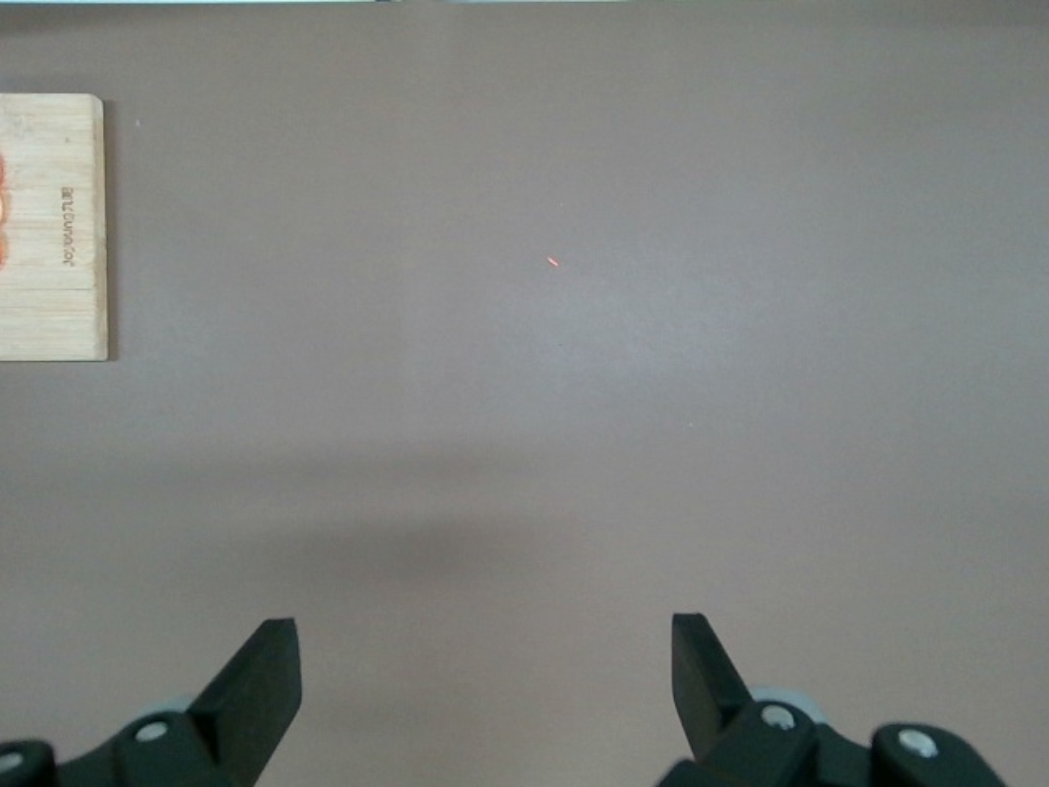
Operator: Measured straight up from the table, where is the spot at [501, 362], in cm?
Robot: about 0.0 cm
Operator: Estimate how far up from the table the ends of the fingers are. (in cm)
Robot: about 41.9 cm
